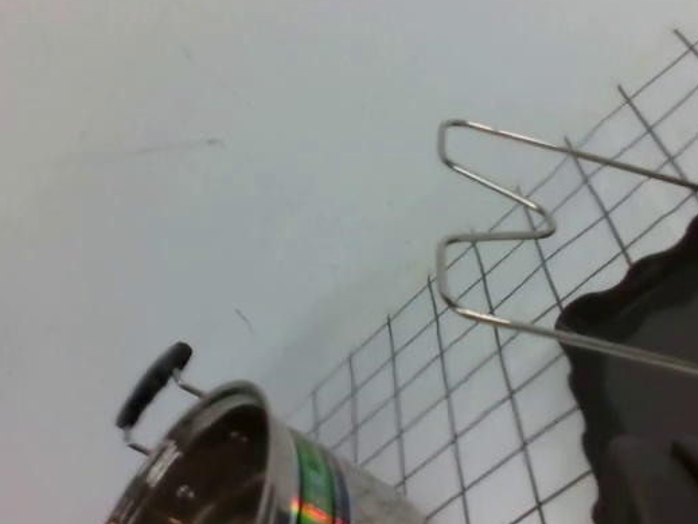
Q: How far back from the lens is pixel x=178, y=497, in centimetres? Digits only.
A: 51.9
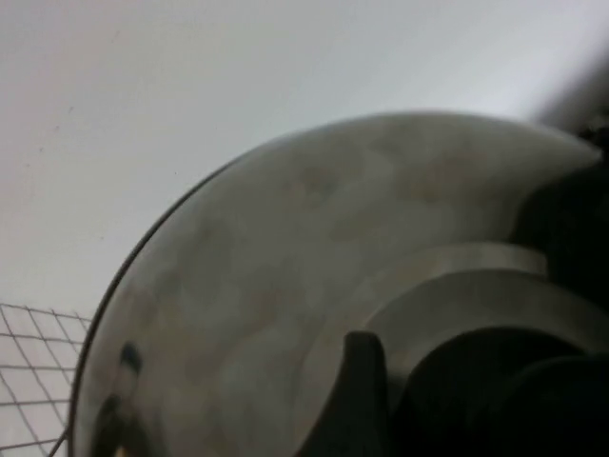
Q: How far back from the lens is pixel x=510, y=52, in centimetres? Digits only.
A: 81.7
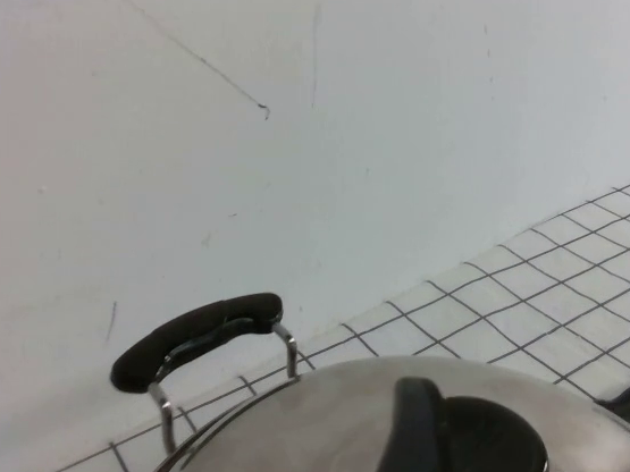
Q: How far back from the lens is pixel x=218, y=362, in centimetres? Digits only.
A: 51.5
